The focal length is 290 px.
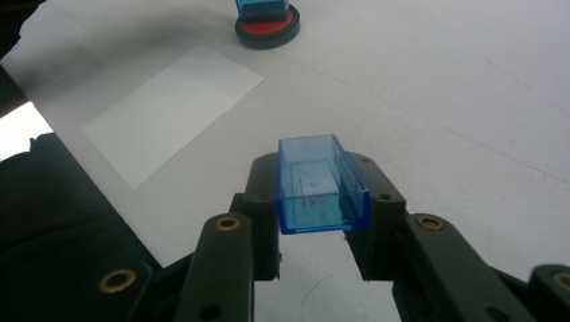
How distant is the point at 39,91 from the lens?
31.8cm

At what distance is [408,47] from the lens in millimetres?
264

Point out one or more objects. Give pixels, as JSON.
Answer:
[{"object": "blue stamp cap", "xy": [320, 183]}]

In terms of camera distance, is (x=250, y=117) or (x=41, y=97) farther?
(x=41, y=97)

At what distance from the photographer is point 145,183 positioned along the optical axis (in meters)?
0.227

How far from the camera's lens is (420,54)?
0.257 m

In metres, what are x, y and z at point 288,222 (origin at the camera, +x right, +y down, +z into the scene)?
(0.001, 0.017, 0.080)

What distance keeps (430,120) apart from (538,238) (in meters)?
0.097

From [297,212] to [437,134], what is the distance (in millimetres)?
171

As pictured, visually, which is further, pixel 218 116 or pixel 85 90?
pixel 85 90

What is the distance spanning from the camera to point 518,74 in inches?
8.94

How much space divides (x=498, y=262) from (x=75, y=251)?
0.269 metres

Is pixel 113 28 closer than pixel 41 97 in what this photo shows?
No

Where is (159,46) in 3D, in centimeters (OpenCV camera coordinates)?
(-14.2, -13.0, 33.1)

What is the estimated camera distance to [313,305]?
0.161m

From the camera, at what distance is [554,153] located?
187 mm

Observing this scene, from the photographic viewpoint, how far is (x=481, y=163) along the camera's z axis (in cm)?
19.2

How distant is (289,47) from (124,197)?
0.203m
